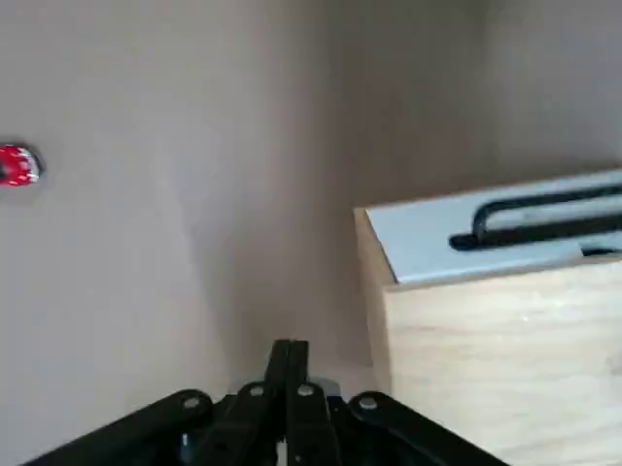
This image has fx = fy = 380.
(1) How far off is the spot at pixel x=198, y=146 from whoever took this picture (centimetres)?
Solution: 43.3 cm.
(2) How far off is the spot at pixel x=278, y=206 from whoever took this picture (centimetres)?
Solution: 46.2 cm.
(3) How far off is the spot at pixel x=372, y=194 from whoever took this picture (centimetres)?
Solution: 45.7 cm.
